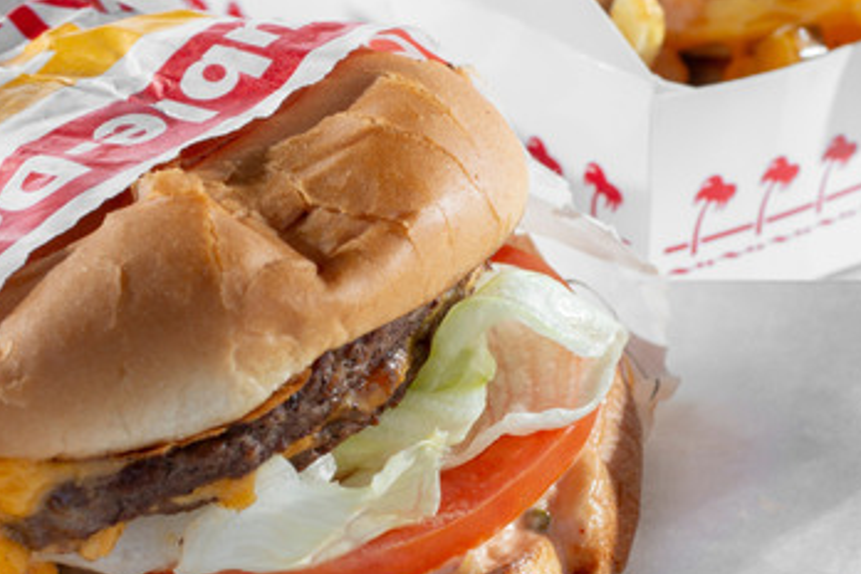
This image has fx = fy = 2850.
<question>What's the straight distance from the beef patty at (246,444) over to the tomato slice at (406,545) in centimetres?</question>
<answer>3.2 centimeters</answer>
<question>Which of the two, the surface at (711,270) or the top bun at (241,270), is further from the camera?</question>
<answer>the surface at (711,270)</answer>
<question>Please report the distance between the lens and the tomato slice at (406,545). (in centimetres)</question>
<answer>45.8 centimeters</answer>
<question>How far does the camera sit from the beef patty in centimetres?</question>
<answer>44.7 centimeters</answer>
